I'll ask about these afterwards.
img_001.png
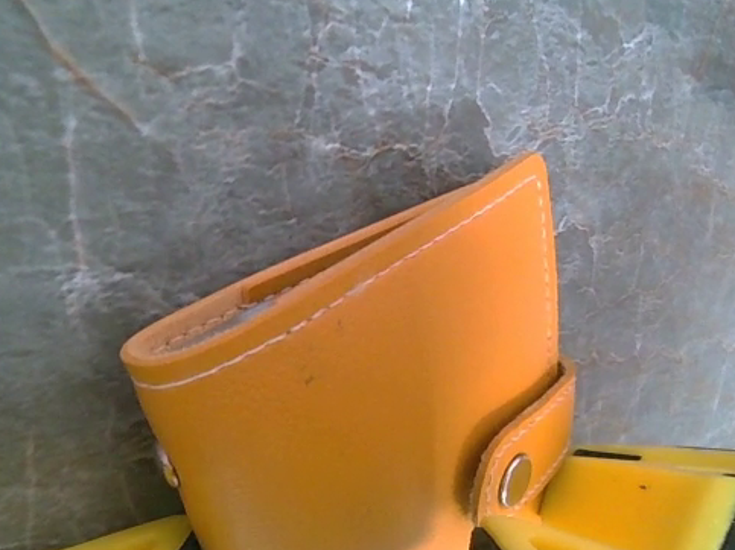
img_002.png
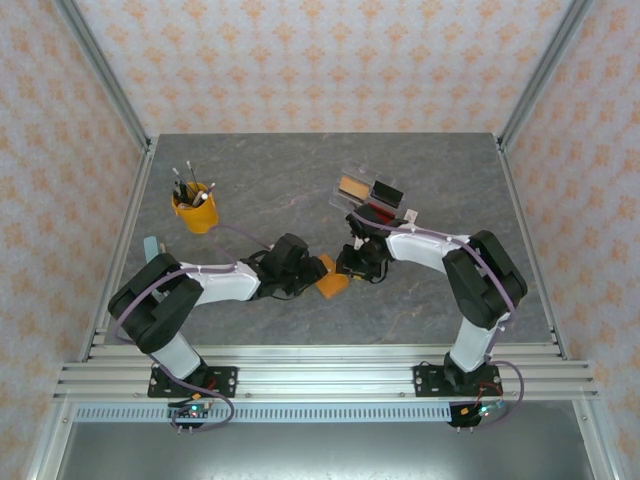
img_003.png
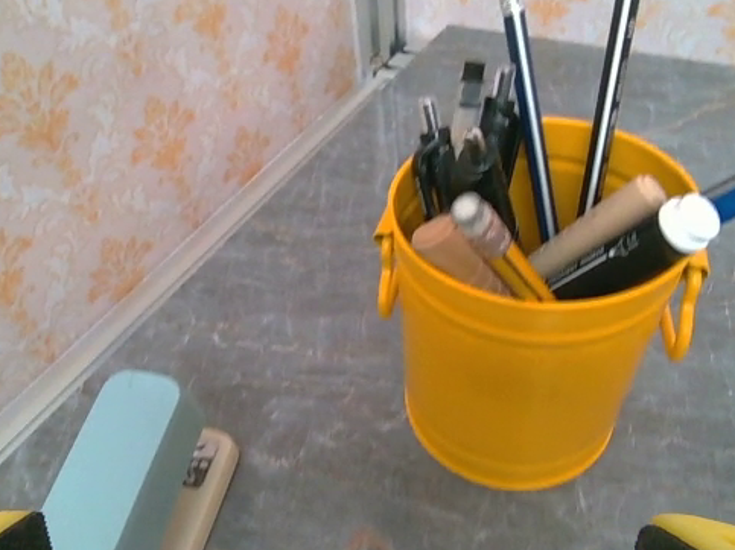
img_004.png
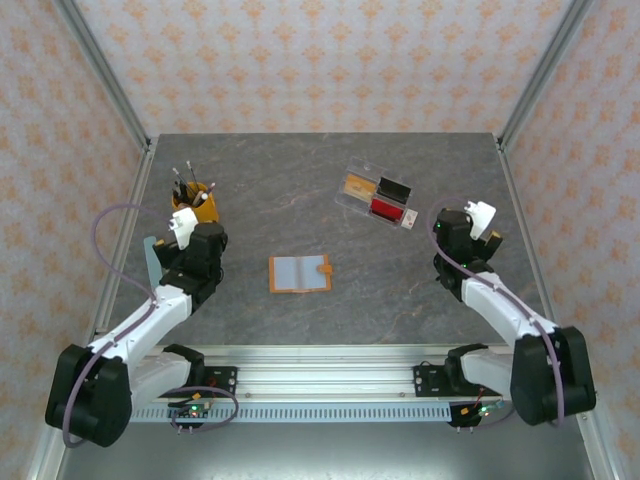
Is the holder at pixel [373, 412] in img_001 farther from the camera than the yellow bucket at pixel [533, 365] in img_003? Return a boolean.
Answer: False
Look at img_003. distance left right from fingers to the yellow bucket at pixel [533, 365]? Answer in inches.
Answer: Right 2.3 inches
